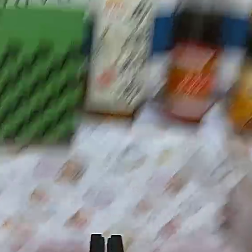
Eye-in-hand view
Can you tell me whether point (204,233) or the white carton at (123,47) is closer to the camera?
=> The white carton at (123,47).
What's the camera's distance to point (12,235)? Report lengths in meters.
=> 0.304 m.
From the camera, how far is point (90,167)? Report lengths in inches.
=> 11.6 in.
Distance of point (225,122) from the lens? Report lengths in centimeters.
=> 38.1 cm.
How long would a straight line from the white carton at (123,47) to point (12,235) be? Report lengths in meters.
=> 0.262 m.
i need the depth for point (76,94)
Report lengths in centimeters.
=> 24.0 cm.
